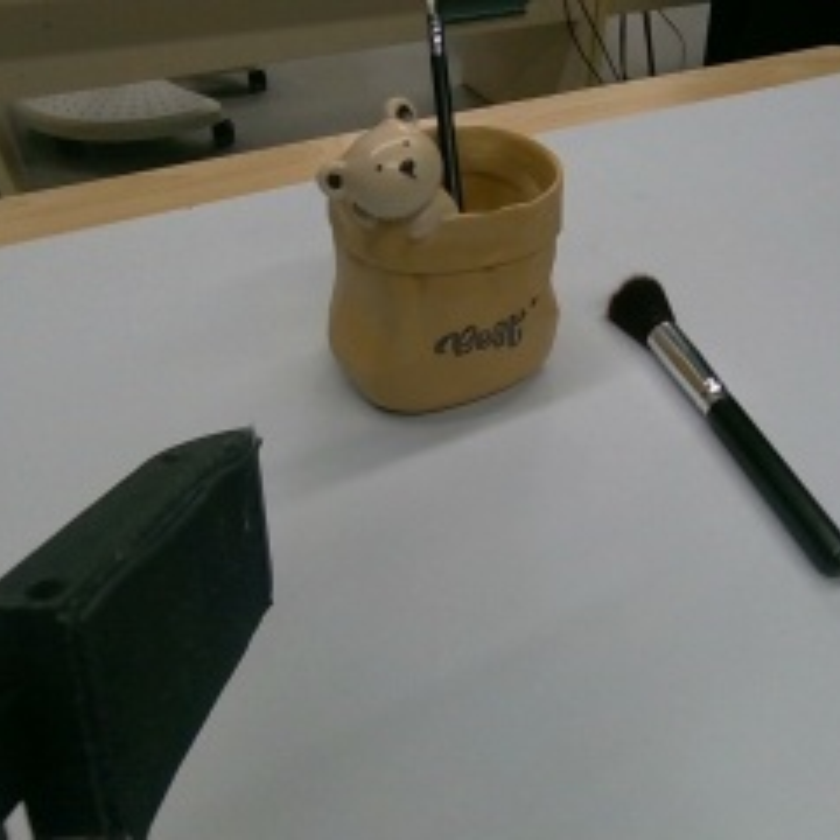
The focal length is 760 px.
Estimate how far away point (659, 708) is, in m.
0.199
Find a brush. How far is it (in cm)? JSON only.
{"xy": [642, 313], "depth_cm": 30.8}
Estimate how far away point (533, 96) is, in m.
1.844
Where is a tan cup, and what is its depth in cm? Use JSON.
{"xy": [446, 309], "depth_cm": 24.5}
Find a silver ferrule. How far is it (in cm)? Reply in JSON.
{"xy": [680, 358], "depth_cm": 28.9}
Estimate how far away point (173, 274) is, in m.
0.336
